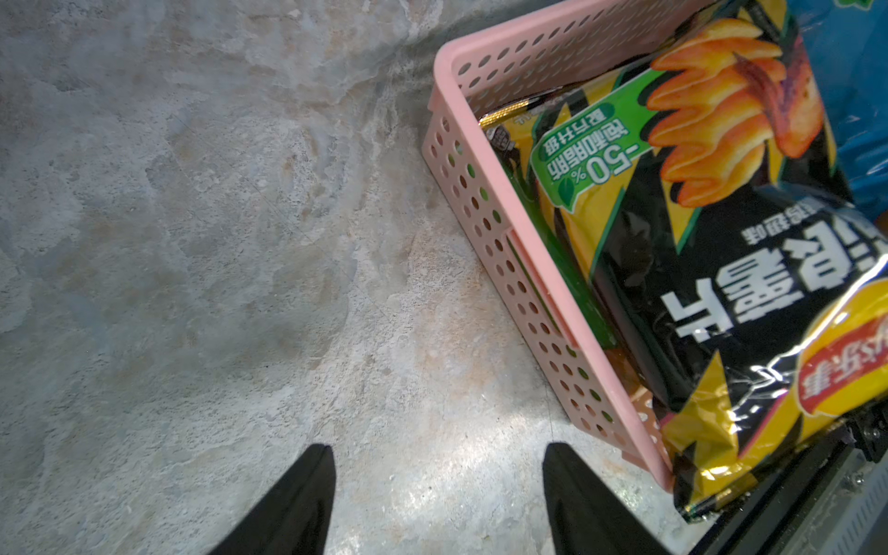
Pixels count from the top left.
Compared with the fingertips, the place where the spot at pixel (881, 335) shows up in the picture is higher.
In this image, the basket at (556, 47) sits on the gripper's right.
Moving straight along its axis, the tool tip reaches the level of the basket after 19.7 cm.
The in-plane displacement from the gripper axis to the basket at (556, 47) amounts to 8.2 cm to the right and 12.7 cm up.
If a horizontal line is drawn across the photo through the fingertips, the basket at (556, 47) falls above it.
